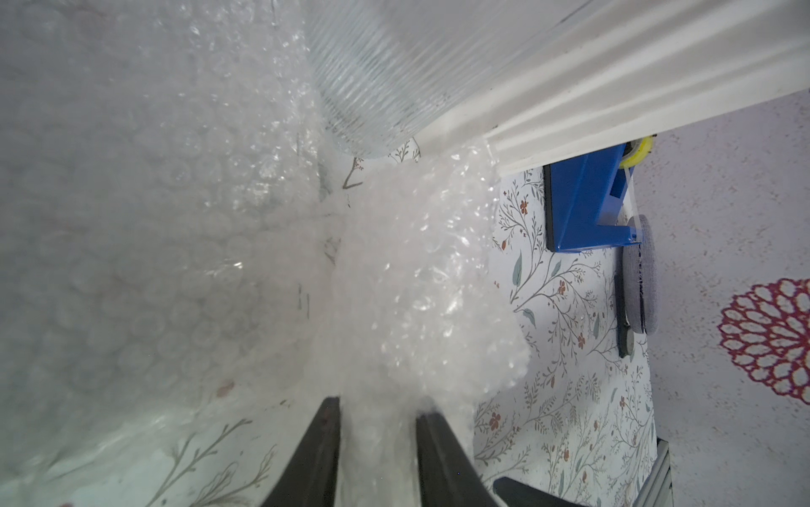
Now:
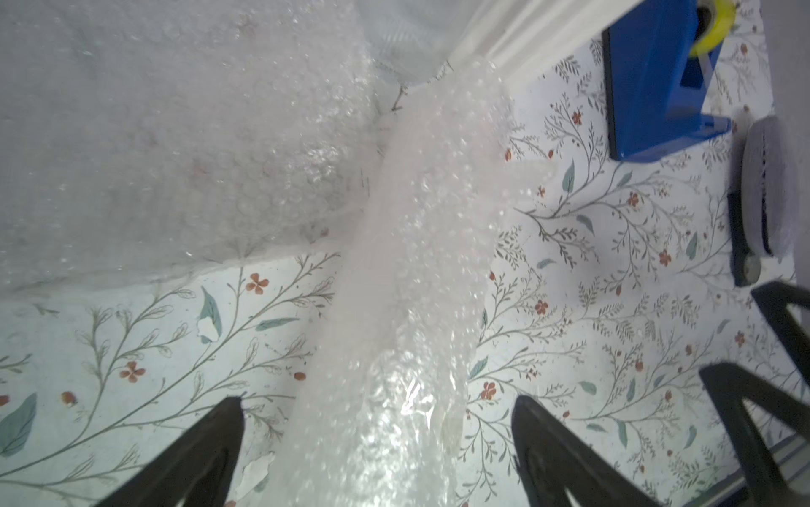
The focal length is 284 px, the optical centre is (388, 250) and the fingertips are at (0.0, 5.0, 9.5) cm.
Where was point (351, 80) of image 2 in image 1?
[292, 147]
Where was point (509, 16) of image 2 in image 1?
[504, 109]
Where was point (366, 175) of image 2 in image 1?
[306, 291]
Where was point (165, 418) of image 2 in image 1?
out of view
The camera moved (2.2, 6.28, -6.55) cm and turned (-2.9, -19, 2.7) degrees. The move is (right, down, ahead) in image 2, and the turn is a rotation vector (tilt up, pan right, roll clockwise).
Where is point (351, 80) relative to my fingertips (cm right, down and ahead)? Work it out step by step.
Match in image 1: (292, 147)
Lens distortion: small, but non-square pixels can throw off triangulation
Depth ≈ 21.2 cm
Right of the camera ≈ -2.8 cm
Down from the camera ≈ -12.0 cm
Offset = (right, down, depth) - fingertips = (-2.8, -12.0, 21.2) - (0.0, 5.0, 9.5) = (-2.8, -17.0, 11.7) cm
If I closed now, would that point be between the fingertips? no
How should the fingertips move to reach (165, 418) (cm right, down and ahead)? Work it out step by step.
Match in image 1: out of view, so can't triangulate
Depth ≈ 17.8 cm
Right of the camera ≈ -14.0 cm
Down from the camera ≈ 9.9 cm
Offset = (right, down, depth) - fingertips = (-14.0, 9.9, 17.8) - (0.0, 5.0, 9.5) = (-14.0, 4.9, 8.3) cm
If I closed now, would that point be between the fingertips? no
